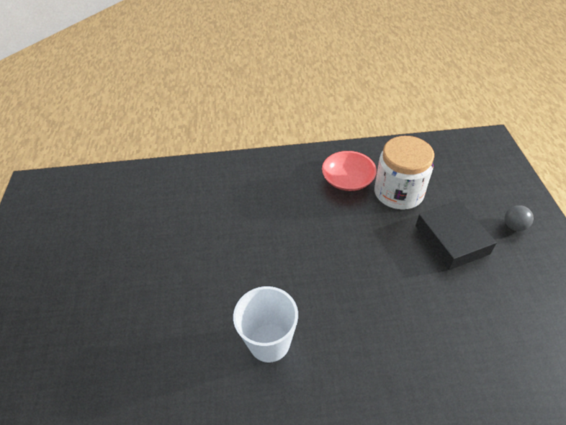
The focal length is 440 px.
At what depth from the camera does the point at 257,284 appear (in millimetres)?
654

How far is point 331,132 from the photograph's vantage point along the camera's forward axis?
220.3cm

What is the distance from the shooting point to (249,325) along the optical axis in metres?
0.584

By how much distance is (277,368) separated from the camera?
0.572m

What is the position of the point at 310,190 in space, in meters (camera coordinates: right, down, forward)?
(0.048, -0.038, 0.771)

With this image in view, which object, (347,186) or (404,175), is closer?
(404,175)

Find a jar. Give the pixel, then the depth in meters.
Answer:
(404,172), 0.671 meters

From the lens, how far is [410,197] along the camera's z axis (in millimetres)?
708

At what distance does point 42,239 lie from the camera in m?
0.723

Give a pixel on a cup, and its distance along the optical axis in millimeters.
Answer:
[266,322], 605 millimeters

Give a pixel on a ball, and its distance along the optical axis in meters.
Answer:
(518,218), 0.673 meters

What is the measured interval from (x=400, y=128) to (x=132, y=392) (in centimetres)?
192.6

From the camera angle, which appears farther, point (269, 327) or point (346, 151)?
point (346, 151)

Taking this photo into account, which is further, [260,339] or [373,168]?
[373,168]

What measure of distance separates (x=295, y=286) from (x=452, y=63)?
2337 millimetres

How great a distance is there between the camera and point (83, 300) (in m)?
0.647

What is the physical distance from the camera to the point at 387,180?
699 mm

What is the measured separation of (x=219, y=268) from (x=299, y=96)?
6.155ft

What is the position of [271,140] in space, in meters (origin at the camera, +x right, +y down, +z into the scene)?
(-0.055, -0.351, 2.177)

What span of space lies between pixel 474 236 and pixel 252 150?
16.44 inches

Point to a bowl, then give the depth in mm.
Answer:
(349, 171), 793 mm
